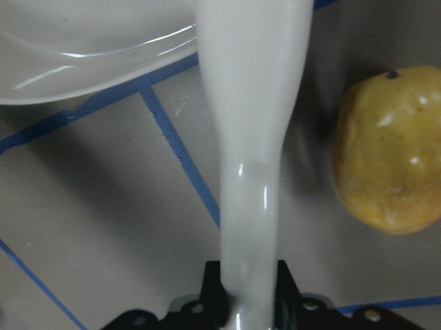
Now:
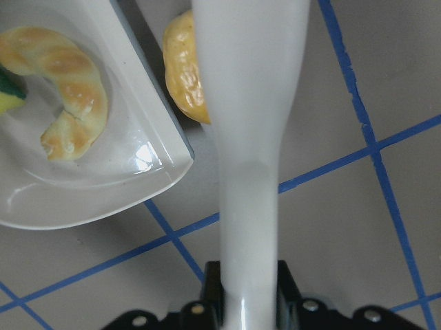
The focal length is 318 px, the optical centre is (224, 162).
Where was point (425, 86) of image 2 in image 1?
out of view
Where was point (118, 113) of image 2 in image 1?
hidden
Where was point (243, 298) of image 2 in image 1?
moved
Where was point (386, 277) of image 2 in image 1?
out of view
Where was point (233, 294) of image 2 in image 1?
moved
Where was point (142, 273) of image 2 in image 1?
out of view
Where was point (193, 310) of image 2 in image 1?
on the gripper
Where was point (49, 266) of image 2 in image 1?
hidden
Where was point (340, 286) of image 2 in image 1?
out of view
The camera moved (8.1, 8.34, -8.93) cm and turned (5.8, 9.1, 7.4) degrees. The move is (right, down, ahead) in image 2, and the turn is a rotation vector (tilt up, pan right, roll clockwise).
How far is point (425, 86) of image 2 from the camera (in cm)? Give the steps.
Same point in image 1: out of view, so can't triangulate
Depth by eye ≈ 30.0 cm
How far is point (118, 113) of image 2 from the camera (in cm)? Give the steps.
Same point in image 1: hidden, so can't triangulate
Depth by eye ≈ 30.9 cm
